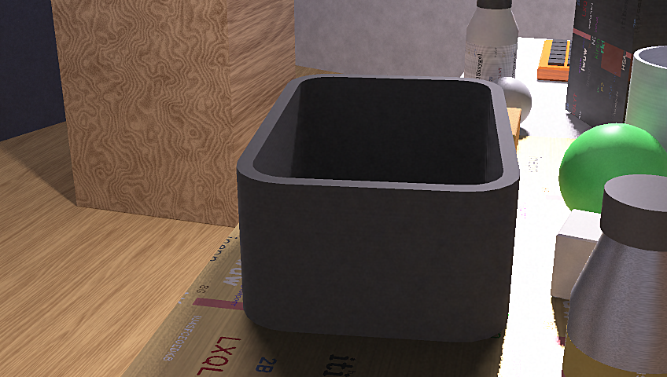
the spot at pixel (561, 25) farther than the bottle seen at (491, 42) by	120.3 in
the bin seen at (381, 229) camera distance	15.9 in
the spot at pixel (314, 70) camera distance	182.4 in
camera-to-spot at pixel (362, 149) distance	23.4 in
